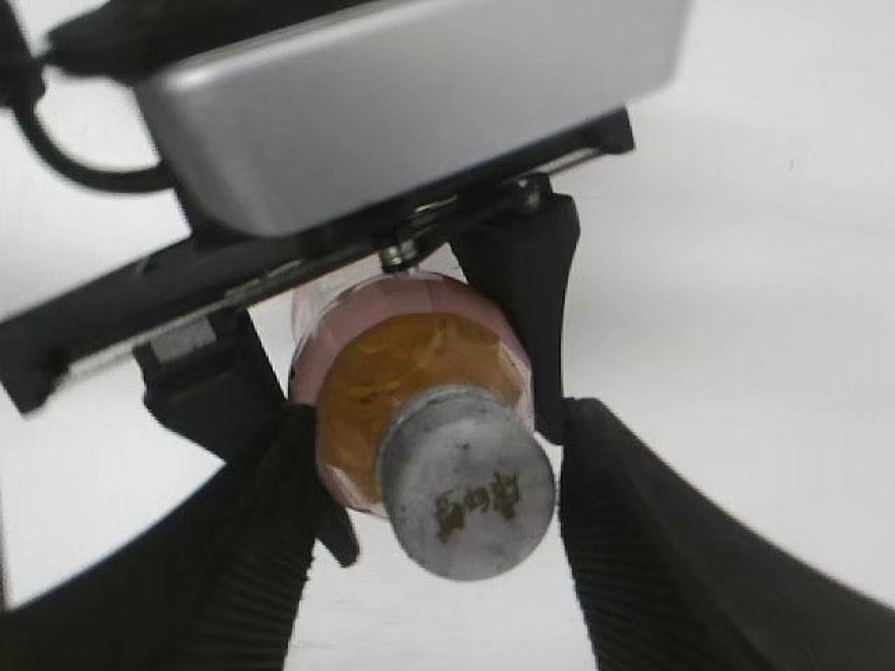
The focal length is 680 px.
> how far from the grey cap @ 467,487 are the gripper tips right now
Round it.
About 1 cm.
